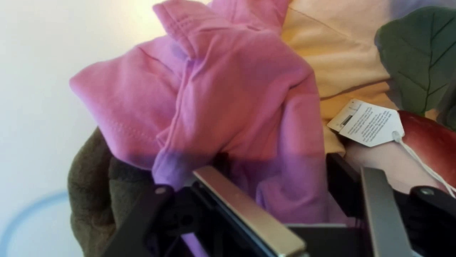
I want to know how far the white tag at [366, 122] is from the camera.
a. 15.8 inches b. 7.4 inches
b.

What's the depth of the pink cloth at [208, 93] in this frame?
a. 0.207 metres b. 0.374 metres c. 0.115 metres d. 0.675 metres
c.

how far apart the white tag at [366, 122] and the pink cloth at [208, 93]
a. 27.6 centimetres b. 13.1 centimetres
b.

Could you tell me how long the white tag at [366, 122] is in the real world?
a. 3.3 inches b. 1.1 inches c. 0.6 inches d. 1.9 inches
d.

